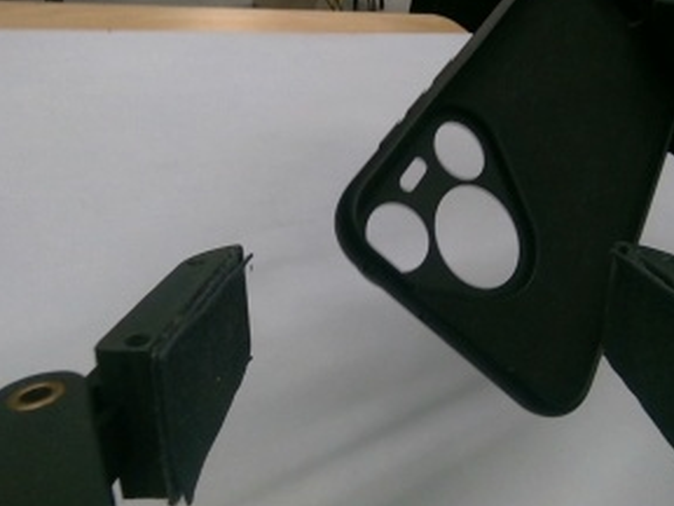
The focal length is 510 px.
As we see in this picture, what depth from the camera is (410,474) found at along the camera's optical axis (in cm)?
18.3

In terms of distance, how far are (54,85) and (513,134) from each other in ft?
0.92

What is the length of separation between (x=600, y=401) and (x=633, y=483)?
36 millimetres

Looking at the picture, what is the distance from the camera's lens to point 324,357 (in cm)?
21.1

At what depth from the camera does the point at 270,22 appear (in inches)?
19.09

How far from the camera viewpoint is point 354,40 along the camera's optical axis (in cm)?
44.5

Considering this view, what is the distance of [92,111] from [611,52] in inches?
10.62

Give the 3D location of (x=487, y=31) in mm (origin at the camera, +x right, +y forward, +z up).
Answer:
(46, 149, 67)

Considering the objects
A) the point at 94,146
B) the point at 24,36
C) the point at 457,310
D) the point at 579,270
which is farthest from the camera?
the point at 24,36

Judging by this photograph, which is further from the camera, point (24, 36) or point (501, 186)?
point (24, 36)

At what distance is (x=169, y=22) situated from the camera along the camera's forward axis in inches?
17.28

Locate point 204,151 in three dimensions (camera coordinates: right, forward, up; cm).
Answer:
(-7.4, 29.3, 5.8)

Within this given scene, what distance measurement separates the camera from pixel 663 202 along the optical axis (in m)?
0.35

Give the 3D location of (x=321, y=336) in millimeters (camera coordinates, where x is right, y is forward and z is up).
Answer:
(-6, 219, -35)

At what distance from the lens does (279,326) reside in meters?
0.22

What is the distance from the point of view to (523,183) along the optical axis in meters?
0.14

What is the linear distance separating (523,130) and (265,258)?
0.14 metres

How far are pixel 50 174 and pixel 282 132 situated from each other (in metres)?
0.13

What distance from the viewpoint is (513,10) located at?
15.9cm

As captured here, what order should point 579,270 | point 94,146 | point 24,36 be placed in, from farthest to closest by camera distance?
point 24,36, point 94,146, point 579,270

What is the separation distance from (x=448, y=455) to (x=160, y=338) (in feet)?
0.49

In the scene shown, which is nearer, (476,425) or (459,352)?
(459,352)
